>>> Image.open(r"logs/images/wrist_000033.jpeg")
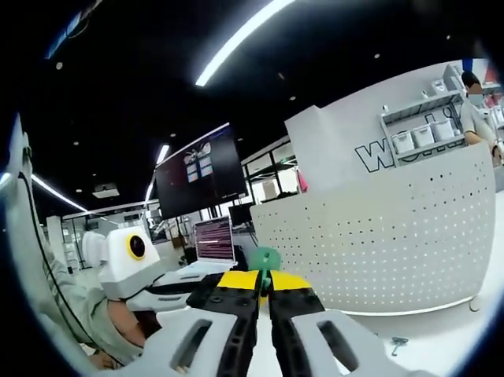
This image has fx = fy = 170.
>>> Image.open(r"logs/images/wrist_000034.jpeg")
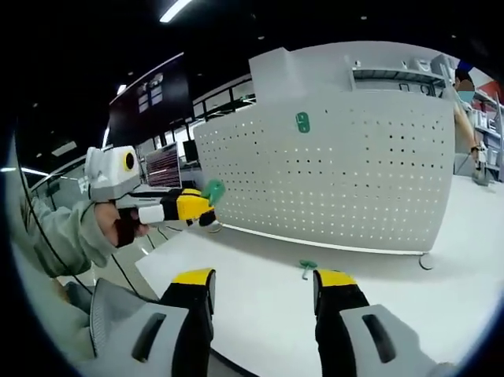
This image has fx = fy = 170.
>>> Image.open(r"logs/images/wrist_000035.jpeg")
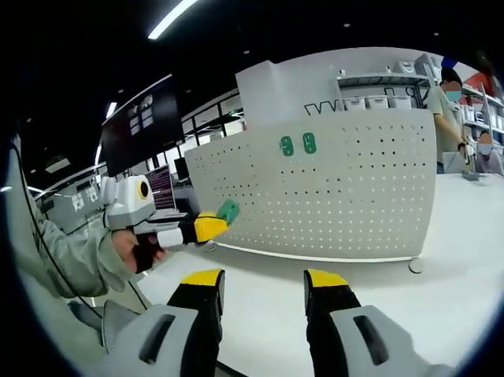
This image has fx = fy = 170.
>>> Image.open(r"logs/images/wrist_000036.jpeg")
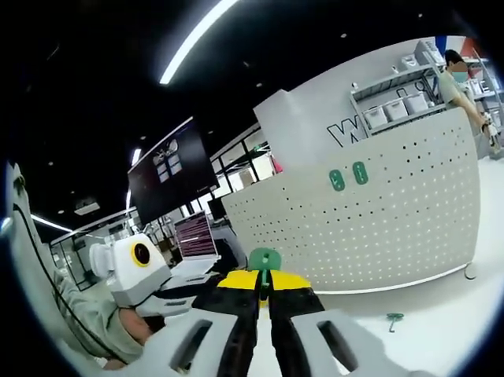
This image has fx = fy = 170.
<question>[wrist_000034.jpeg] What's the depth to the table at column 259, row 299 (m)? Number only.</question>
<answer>0.294</answer>
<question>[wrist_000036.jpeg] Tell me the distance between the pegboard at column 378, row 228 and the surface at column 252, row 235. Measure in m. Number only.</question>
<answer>0.356</answer>
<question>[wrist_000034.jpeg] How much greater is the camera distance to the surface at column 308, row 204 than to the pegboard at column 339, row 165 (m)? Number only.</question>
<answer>0.075</answer>
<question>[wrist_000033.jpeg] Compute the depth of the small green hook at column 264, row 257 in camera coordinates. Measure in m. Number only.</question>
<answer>0.119</answer>
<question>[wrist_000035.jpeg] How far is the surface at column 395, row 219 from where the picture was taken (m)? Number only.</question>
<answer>0.286</answer>
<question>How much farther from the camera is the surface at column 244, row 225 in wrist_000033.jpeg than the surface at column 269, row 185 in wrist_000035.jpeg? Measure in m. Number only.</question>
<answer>2.661</answer>
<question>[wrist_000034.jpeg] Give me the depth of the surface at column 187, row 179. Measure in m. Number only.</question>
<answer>2.695</answer>
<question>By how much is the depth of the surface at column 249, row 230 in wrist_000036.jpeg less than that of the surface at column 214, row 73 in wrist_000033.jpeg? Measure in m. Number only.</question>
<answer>0.848</answer>
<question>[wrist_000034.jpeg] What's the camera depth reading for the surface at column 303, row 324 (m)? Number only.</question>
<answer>0.220</answer>
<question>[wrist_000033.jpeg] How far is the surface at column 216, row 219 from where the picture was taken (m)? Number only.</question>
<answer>0.861</answer>
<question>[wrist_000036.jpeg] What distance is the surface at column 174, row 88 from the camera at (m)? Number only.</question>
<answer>1.830</answer>
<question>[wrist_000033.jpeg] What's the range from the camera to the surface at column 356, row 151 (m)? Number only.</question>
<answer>2.337</answer>
